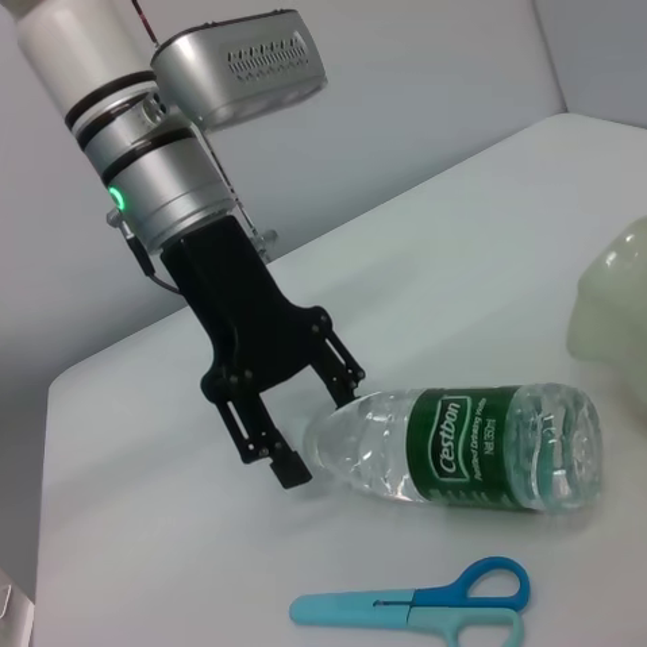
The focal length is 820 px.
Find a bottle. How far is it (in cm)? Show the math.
Position in the image: (519, 447)
Edge pixels: (452, 389), (452, 503)
Apparent size = 503 − 389 = 114 px
True size ≈ 5.6 cm
Distance from the camera = focal length × true size / apparent size = 820 × 5.6 / 114 = 40.3 cm
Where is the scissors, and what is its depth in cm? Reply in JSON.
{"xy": [441, 609], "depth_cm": 37.1}
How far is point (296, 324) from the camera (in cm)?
45.6
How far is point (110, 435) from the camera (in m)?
0.653
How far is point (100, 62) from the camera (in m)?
0.408
